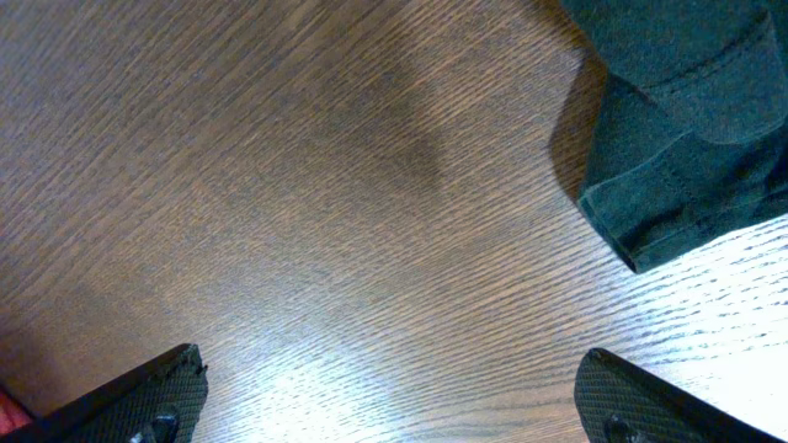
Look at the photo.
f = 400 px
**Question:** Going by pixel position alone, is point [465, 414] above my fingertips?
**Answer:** No.

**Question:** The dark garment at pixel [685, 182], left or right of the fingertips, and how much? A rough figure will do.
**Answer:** 9 centimetres to the right.

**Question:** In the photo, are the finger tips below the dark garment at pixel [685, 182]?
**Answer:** Yes.

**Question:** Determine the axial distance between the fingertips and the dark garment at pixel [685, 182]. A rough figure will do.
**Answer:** 5 centimetres.

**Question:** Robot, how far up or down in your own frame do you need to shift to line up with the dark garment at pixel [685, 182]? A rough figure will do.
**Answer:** 3 centimetres up.

